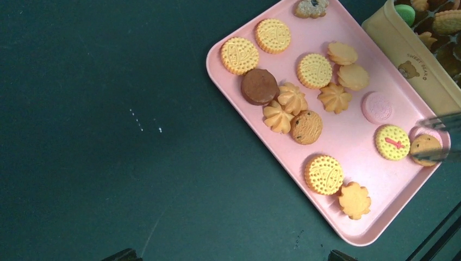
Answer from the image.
Input: To move the pink tray at [392, 179] farther from the middle of the picture, which way would it have to go, left or right?
A) left
B) right
Output: B
Input: Tapping the brown cookie at [306, 122] on its right edge sends it which way, away from the centre or toward the centre of the image?
A) away from the centre
B) toward the centre
Output: B
